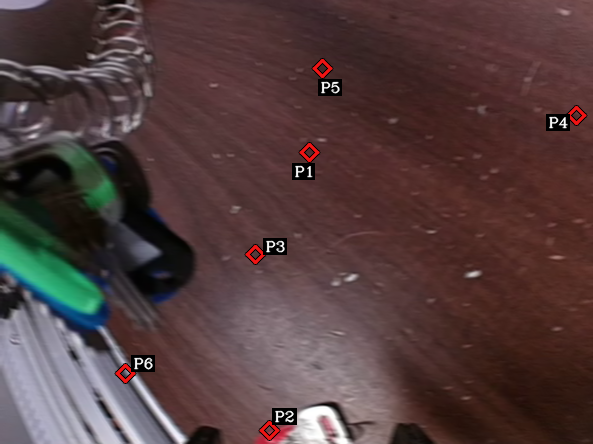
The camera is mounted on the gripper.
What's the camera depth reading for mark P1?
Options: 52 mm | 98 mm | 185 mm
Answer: 185 mm
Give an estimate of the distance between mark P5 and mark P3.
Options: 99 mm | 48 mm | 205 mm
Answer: 99 mm
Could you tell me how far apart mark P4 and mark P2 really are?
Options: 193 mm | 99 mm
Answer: 193 mm
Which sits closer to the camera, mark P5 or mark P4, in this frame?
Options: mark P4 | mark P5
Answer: mark P4
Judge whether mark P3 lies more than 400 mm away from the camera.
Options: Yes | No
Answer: No
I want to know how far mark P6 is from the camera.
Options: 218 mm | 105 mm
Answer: 218 mm
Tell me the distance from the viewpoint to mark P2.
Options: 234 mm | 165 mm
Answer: 165 mm
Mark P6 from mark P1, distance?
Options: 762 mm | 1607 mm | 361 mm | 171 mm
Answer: 171 mm
